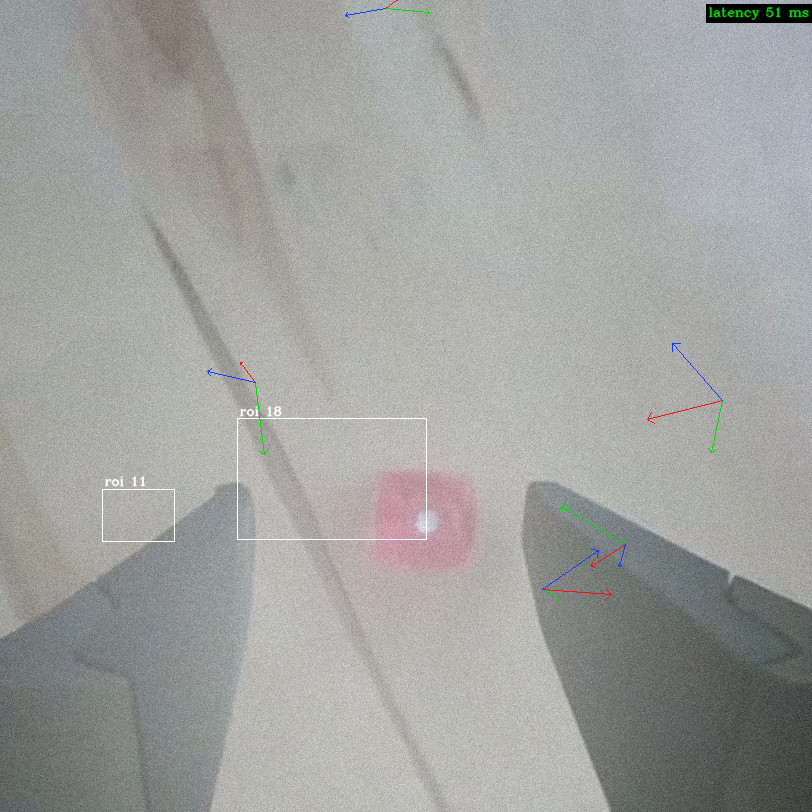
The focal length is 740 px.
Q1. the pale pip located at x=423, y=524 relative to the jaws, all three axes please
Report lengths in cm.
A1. right 0.2 cm / up 0.1 cm / back 0.1 cm

